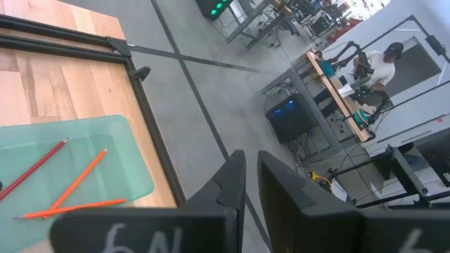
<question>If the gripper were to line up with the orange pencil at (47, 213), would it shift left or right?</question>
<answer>left</answer>
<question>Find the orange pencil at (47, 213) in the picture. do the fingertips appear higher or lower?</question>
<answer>higher</answer>
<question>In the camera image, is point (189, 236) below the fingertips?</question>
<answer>yes</answer>
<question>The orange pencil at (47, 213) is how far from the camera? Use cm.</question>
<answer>38</answer>
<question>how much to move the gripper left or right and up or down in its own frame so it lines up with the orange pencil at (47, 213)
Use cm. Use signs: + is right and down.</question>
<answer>-32, 22</answer>
